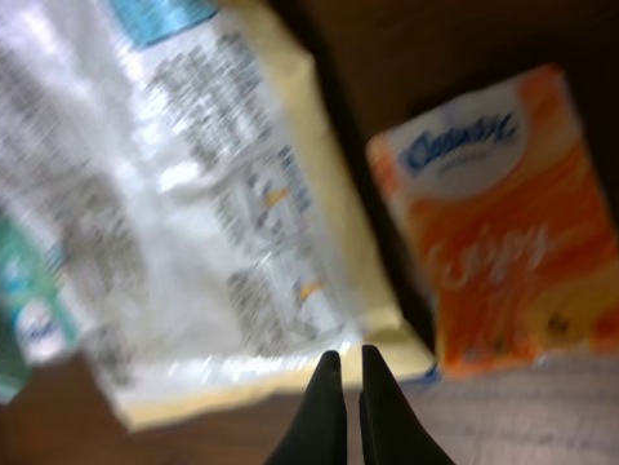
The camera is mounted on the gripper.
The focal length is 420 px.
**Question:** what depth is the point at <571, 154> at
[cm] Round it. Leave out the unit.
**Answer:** 9

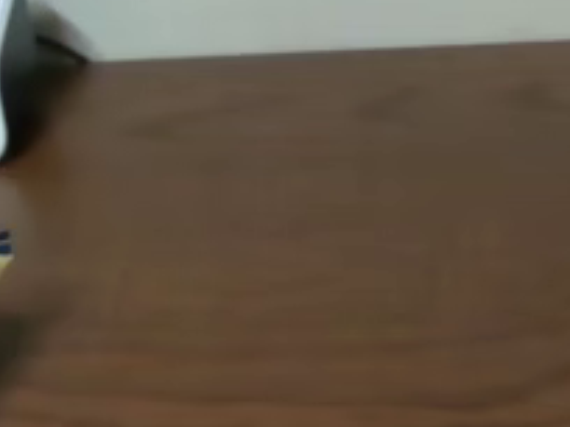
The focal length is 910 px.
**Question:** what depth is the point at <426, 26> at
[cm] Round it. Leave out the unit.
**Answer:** 60

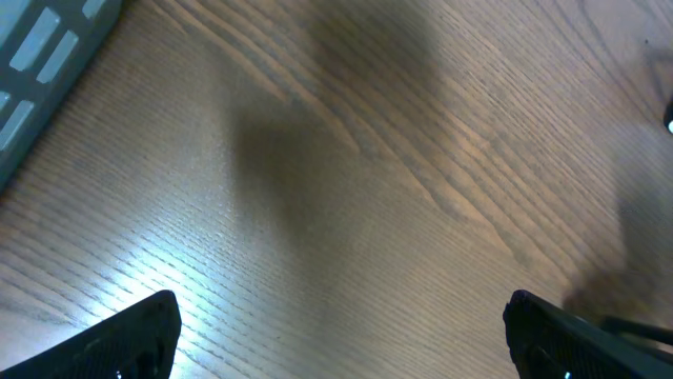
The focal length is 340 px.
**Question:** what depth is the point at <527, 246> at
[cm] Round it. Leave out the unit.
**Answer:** 29

